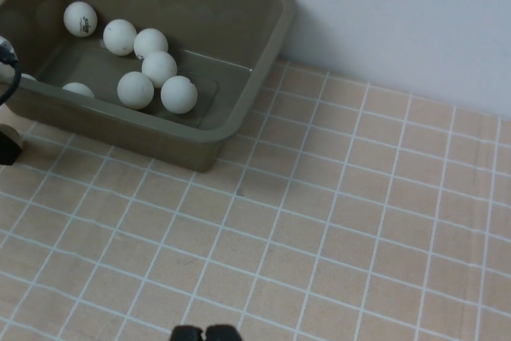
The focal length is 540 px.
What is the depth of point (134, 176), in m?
0.561
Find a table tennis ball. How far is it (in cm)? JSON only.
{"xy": [135, 85], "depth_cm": 58.1}
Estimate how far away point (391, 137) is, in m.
0.583
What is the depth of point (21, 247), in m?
0.518
